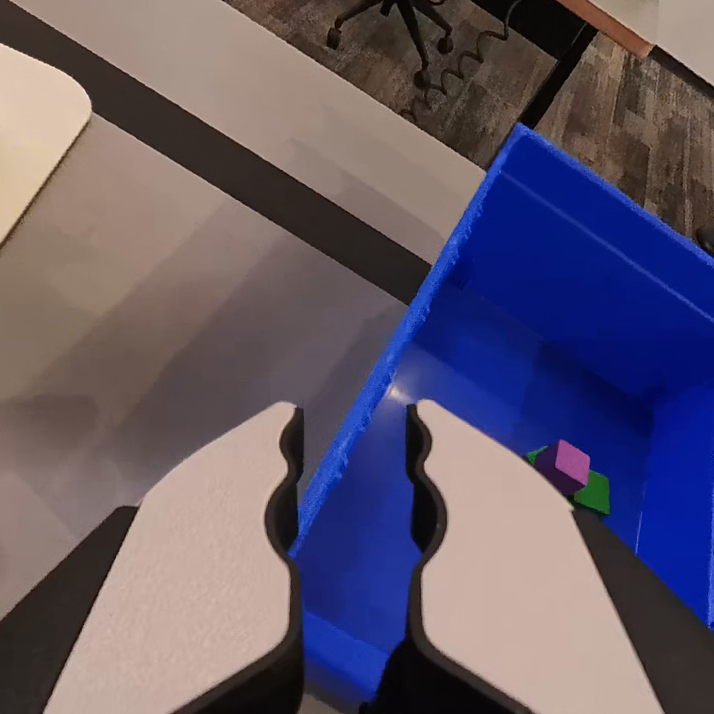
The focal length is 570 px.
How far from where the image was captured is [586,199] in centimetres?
34.4

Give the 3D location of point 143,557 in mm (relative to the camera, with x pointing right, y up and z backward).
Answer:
(-31, -30, -80)

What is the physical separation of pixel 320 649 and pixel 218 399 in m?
0.14

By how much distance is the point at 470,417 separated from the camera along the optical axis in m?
0.34

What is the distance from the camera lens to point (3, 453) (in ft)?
0.77

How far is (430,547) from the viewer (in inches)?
3.81

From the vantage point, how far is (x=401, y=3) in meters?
2.61

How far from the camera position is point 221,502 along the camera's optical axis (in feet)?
0.30

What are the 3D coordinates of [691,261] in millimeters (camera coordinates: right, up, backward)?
(194, 51, -342)

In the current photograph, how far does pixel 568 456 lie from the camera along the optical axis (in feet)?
0.96

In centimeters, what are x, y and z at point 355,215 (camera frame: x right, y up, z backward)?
(0.0, 9.1, -40.9)

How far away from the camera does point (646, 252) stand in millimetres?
349

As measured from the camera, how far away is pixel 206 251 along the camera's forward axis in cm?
34.0
